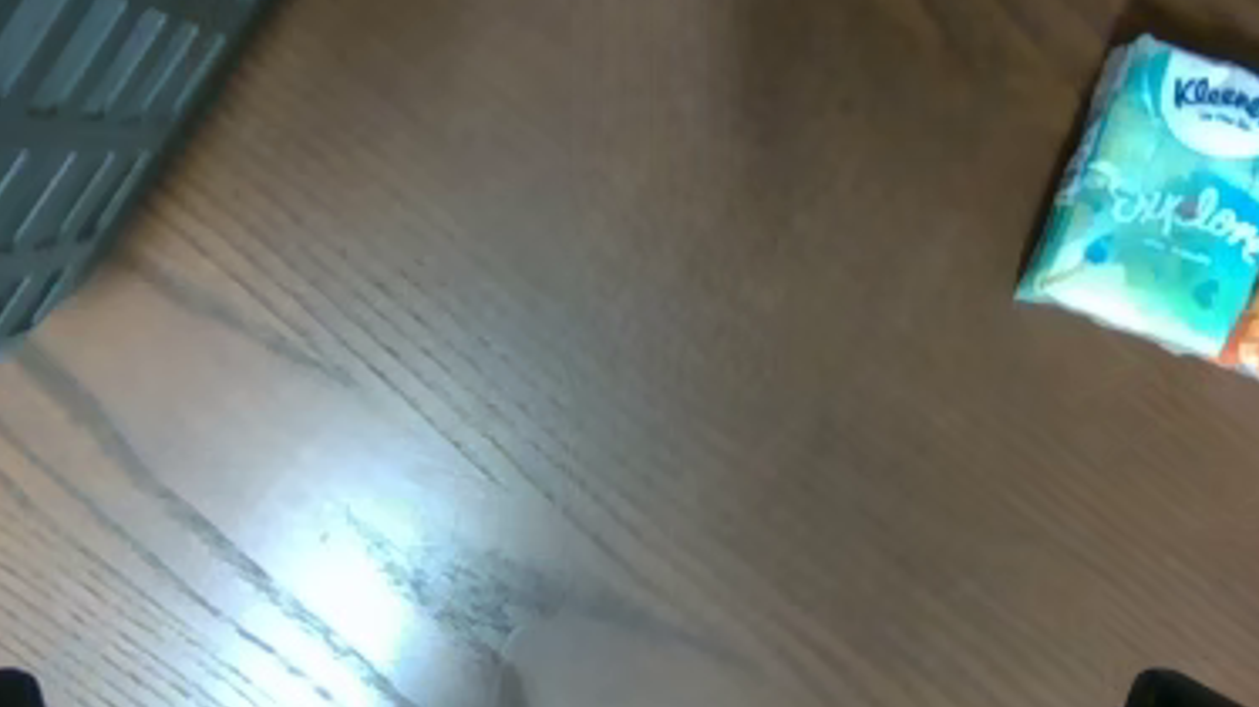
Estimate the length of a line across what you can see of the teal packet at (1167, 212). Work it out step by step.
Real span ≈ 7.2 cm
Opposite edges: (1124, 327), (1223, 65)
Span in the image = sqrt((1223 - 1124)^2 + (327 - 65)^2) = 280 px
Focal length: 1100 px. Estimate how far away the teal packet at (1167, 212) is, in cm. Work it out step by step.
Depth = focal length * real span / span in the image = 1100 * 7.2 / 280 = 28.3 cm
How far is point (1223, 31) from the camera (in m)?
0.31
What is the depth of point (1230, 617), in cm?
32.4
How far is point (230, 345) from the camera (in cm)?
33.6
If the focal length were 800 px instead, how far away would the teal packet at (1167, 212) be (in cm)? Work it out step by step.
Depth = focal length * real span / span in the image = 800 * 7.2 / 280 = 20.6 cm
